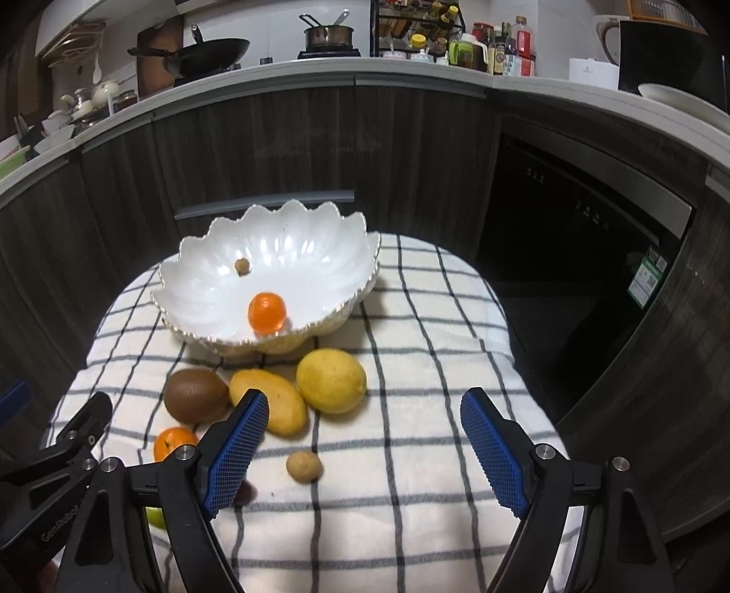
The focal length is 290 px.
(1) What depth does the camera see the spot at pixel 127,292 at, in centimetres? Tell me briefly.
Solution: 38.3 cm.
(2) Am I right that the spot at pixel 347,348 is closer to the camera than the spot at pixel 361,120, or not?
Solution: yes
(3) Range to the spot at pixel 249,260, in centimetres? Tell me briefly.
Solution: Close to 42.2 cm.
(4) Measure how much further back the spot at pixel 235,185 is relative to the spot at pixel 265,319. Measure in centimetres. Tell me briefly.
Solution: by 48.2 cm
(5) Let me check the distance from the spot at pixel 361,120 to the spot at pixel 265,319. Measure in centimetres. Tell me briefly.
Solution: About 63.5 cm.
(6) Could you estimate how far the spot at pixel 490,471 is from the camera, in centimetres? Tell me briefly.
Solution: It's 7.6 cm away.
